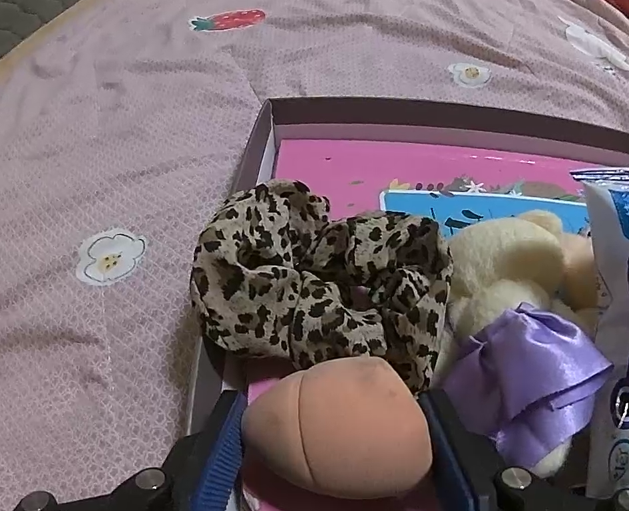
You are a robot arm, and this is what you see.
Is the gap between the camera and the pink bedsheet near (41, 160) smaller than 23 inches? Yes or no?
yes
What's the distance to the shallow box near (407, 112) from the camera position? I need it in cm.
23.9 centimeters
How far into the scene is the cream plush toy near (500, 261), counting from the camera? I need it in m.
0.137 meters
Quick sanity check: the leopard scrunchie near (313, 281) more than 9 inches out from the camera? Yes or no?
no
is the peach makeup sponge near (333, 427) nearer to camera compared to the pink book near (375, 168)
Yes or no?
yes
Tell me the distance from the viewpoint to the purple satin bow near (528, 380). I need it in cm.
9.5 centimeters
